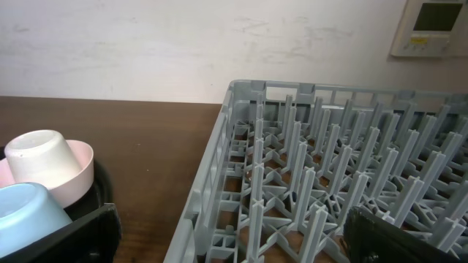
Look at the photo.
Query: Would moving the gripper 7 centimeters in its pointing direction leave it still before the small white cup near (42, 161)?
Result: Yes.
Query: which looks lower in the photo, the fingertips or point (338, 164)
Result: The fingertips.
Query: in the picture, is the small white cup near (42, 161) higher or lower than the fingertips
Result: Higher.
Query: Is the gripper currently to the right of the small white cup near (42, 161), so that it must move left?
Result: Yes.
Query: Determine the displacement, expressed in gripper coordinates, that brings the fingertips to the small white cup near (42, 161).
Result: 22.4 centimeters left, 7.8 centimeters down and 16.4 centimeters forward.
